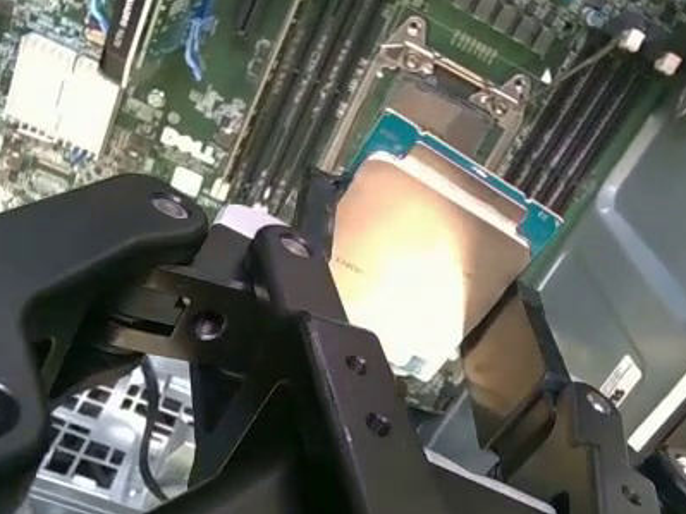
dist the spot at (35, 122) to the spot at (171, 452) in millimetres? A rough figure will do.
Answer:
167mm.
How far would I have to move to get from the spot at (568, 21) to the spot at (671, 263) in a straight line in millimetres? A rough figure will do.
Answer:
120mm.
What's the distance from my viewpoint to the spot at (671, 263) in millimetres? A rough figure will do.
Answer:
261mm.
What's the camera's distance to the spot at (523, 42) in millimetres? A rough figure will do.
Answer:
306mm.
